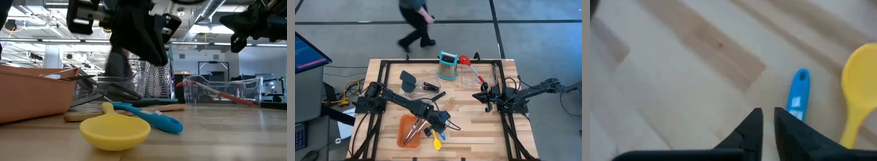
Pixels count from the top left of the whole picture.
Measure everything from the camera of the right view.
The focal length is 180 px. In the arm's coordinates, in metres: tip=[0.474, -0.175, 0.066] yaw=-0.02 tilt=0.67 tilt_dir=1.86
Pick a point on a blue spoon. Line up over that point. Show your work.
Blue spoon: pixel (797, 102)
Going straight down, the gripper lands at: (781, 124)
Error right in the picture ≈ 0.017 m
Error up in the picture ≈ 0.018 m
Picture right, in the arm's axes = (cos(yaw), sin(yaw)) = (cos(-0.02), sin(-0.02)) = (1.000, -0.020)
Picture up, in the arm's axes = (-sin(yaw), cos(yaw)) = (0.020, 1.000)
Move = error right × picture right + error up × picture up = 0.017 × (1.000, -0.020) + 0.018 × (0.020, 1.000) = (0.017, 0.018) m
Goal = tip + move = (0.474, -0.175) + (0.017, 0.018) = (0.491, -0.157) m
Length of the move = √(0.017² + 0.018²) = 0.025 m
Lined up before moving (within 0.02 m)? 0.025 ≥ 0.02, so no
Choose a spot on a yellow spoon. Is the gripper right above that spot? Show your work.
Yellow spoon: pixel (865, 82)
Going straight down, the gripper lands at: (781, 124)
Error right in the picture ≈ 0.078 m
Error up in the picture ≈ 0.036 m
Picture right, in the arm's axes = (cos(yaw), sin(yaw)) = (cos(-0.02), sin(-0.02)) = (1.000, -0.020)
Picture up, in the arm's axes = (-sin(yaw), cos(yaw)) = (0.020, 1.000)
Move = error right × picture right + error up × picture up = 0.078 × (1.000, -0.020) + 0.036 × (0.020, 1.000) = (0.079, 0.034) m
Goal = tip + move = (0.474, -0.175) + (0.079, 0.034) = (0.553, -0.141) m
Length of the move = √(0.079² + 0.034²) = 0.086 m
Lined up (within 0.02 m)? 0.086 ≥ 0.02, so no
